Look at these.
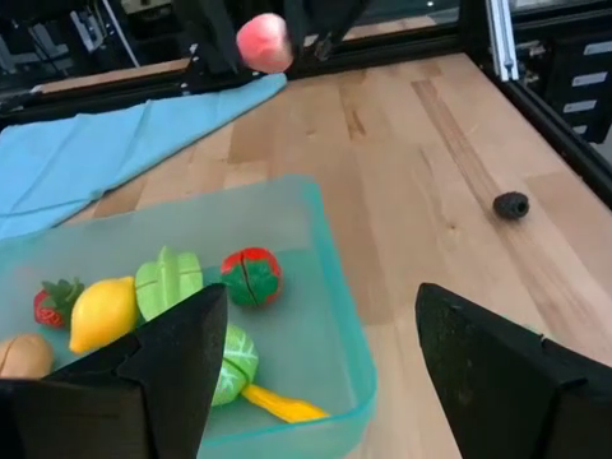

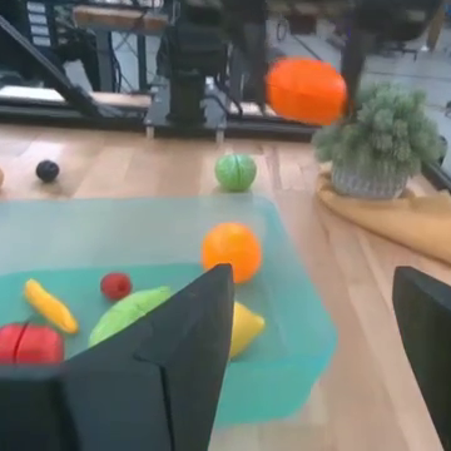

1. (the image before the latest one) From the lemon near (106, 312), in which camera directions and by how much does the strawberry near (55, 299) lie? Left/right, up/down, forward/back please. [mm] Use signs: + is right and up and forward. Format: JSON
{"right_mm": -49, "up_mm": 5, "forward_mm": 24}
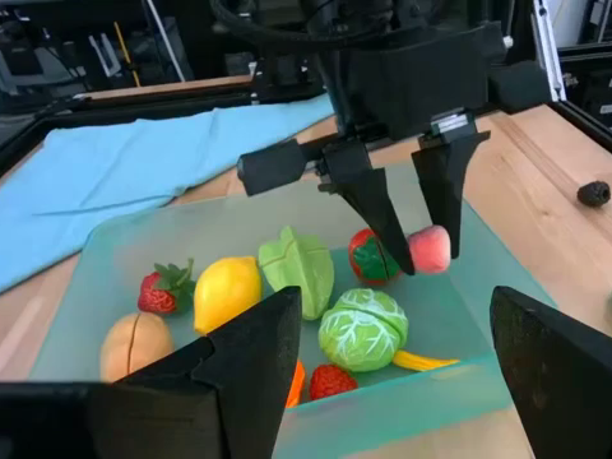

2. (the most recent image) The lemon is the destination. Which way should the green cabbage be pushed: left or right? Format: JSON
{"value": "left"}
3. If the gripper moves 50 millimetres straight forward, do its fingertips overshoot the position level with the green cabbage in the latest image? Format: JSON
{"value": false}
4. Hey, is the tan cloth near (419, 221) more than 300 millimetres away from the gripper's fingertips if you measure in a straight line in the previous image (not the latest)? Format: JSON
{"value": true}
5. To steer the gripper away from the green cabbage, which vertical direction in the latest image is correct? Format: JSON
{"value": "up"}
